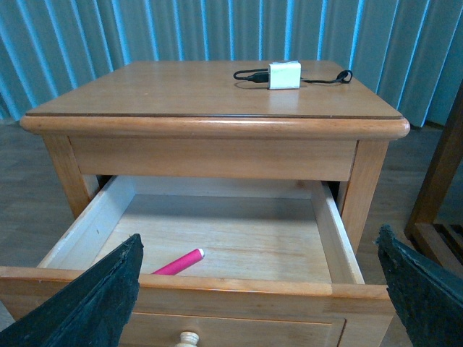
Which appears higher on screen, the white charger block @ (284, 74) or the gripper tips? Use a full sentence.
In the picture, the white charger block @ (284, 74) appears higher than the gripper tips.
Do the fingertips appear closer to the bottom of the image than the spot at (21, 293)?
No.
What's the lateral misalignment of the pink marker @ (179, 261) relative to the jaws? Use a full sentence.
The TCP must translate sideways to align with the pink marker @ (179, 261), by 8.2 cm to the left.
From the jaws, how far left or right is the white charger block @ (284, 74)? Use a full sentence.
The lateral move that lines the hand up with the white charger block @ (284, 74) is 7.2 cm to the right.
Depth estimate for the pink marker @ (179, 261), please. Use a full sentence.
Looking through the camera, the pink marker @ (179, 261) is about 40.2 cm away.
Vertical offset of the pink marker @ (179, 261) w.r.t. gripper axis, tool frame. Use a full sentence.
The up/down move of the end effector in its own frame that lines it up with the pink marker @ (179, 261) is 23.4 cm down.
